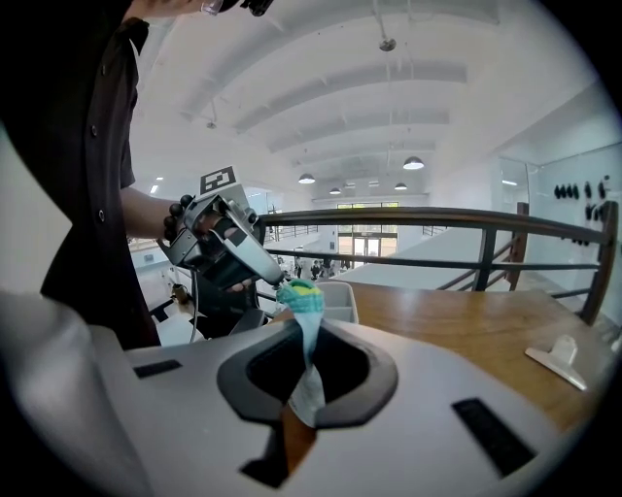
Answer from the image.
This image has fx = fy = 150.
[request] So how far away from us is the surface at x=222, y=153 in this picture?
[reply] approx. 11 feet
[request] How far off is the surface at x=197, y=172 from whoever took this picture?
[reply] approx. 10 feet
[request] Could you check if the pale fabric at x=304, y=320 is closer to the camera than 0.45 feet? (yes/no)
[reply] yes
[request] Distance from camera: which is greater, the surface at x=366, y=290 or the surface at x=207, y=165?
[reply] the surface at x=207, y=165
[request] Please compute the straight-line distance between the surface at x=197, y=172 and the pale fabric at x=304, y=320.
[reply] approx. 15 feet
[request] What's the camera's distance to the surface at x=206, y=130?
[reply] approx. 9 feet
